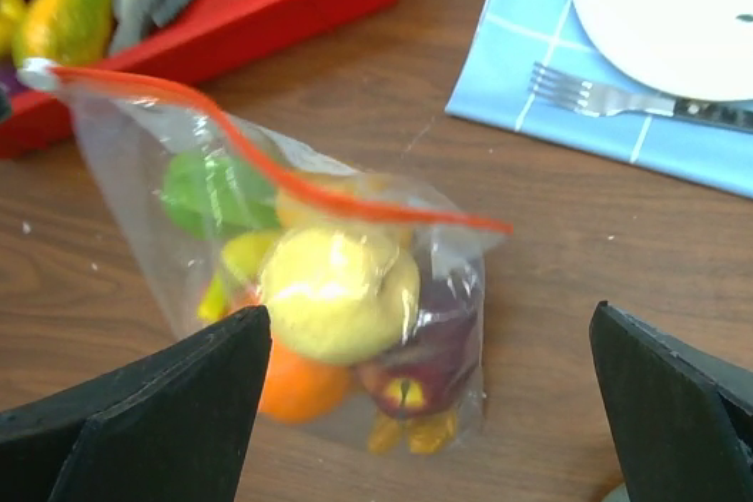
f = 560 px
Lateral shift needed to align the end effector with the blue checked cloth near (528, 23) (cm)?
right: 7.1
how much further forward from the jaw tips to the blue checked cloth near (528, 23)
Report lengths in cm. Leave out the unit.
31.4
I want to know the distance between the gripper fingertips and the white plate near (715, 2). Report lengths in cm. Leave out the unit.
35.7
